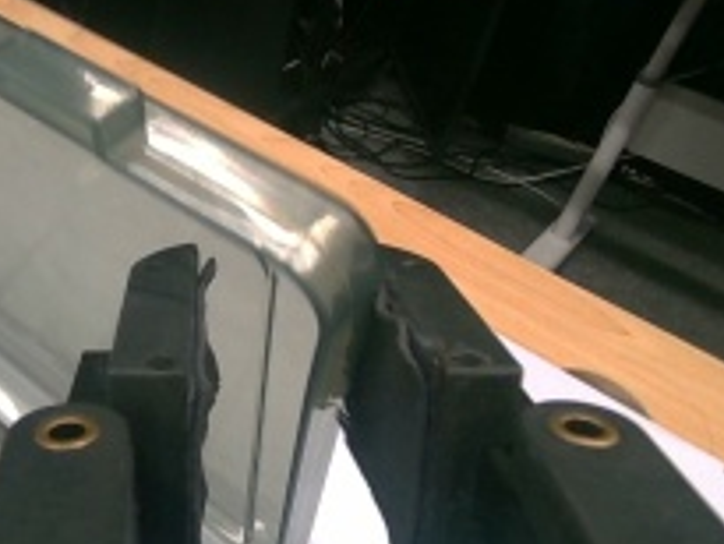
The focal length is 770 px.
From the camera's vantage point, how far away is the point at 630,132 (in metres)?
1.57

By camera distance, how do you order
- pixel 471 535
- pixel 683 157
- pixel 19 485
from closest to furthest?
pixel 19 485
pixel 471 535
pixel 683 157

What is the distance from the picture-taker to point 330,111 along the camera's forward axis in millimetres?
1904

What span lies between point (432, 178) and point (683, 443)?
1530 mm

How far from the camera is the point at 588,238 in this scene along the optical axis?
71.06 inches

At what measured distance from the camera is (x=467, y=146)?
1.90m

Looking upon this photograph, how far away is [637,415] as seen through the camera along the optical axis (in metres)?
0.36

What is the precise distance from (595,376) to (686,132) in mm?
1325

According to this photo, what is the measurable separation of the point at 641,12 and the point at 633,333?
1.61m

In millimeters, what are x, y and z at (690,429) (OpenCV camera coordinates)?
(139, 68, 367)

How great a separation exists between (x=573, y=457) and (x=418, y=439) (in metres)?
0.02

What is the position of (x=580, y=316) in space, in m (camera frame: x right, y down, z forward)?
(0.106, 0.022, 0.411)

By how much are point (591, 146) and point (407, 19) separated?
572 mm

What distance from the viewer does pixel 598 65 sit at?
1927 mm

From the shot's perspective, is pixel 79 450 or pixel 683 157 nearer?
pixel 79 450

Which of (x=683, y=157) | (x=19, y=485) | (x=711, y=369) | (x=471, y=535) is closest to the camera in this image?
(x=19, y=485)

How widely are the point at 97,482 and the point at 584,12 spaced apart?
1981 millimetres

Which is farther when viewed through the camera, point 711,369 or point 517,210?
point 517,210

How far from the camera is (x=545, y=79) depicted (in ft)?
6.52

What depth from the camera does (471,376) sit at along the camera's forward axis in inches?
3.05

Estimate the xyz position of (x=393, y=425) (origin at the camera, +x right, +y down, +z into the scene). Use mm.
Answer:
(3, 17, 87)

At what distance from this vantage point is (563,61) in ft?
6.41

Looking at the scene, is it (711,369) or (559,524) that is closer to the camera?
(559,524)
